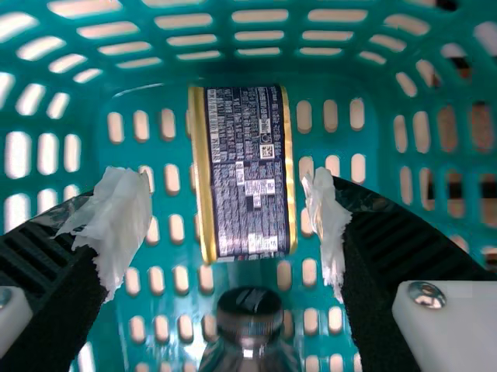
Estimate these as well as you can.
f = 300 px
Question: Say the depth of the basket near (389, 79). (in centimeters) No need to be exact.
Answer: 18 cm

Question: Say the depth of the dark label near (245, 131). (in centimeters) No need to be exact.
Answer: 16 cm

Question: Say the depth of the bottle near (249, 345). (in centimeters) No need to be exact.
Answer: 17 cm

Question: What's the grasp width for the dark label near (245, 131), in centimeters? No need to be exact.
Answer: 4 cm

Question: Give an estimate of the overall length of the dark label near (245, 131). (in centimeters) No need to be exact.
Answer: 9 cm

